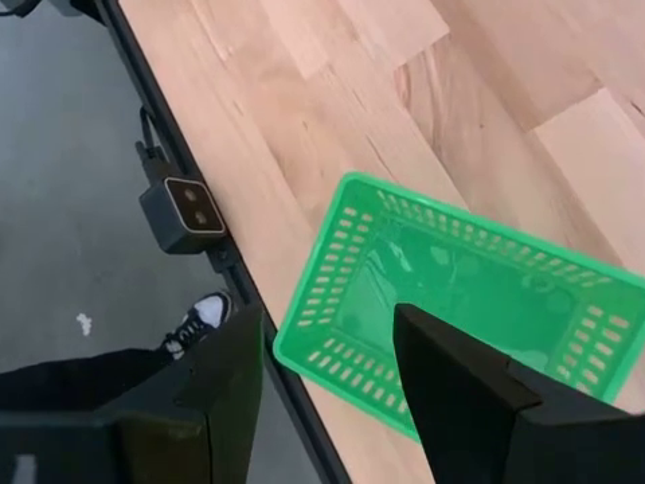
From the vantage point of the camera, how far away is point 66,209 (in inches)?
56.64

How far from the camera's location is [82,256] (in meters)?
1.410

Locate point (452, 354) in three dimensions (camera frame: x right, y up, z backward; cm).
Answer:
(2.3, -2.0, -7.9)

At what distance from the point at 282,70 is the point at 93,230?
51.65 inches

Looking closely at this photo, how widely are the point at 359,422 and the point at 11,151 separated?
5.866 feet

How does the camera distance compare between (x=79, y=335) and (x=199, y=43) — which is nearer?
(x=199, y=43)

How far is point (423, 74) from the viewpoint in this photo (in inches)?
10.96

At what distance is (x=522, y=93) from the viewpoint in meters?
0.260

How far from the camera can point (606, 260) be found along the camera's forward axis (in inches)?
9.61

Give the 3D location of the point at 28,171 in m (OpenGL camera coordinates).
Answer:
(-1.071, 0.258, -1.508)

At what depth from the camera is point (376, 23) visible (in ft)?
0.949

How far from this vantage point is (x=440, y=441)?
0.084 meters

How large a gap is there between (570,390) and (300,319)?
0.191 m

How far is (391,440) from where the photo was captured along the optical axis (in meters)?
0.279

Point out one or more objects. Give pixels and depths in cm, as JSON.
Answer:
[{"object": "green basket", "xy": [473, 316], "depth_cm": 26.4}]

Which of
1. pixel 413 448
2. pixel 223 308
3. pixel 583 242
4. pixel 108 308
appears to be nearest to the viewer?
pixel 583 242

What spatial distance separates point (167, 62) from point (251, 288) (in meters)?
0.196

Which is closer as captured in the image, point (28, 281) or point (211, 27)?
point (211, 27)
